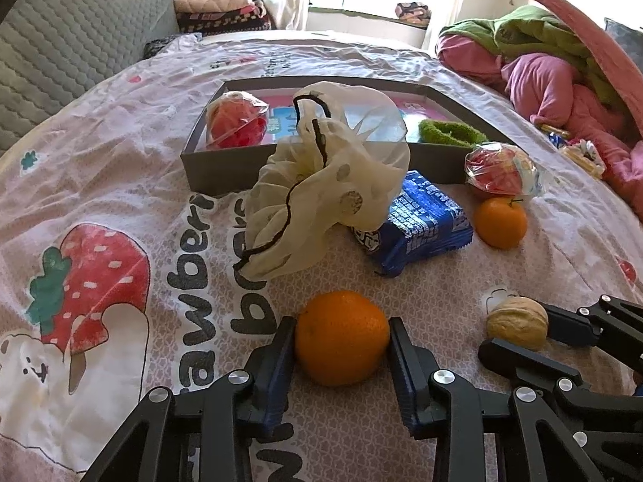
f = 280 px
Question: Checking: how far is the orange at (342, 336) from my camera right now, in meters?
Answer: Roughly 0.097 m from the viewpoint.

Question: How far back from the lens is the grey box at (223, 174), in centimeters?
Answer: Maybe 16.5 cm.

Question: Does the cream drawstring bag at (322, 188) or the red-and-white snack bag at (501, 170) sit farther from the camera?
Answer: Probably the red-and-white snack bag.

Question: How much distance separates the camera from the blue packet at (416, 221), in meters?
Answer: About 0.134 m from the camera.

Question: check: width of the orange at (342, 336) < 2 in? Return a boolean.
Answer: True

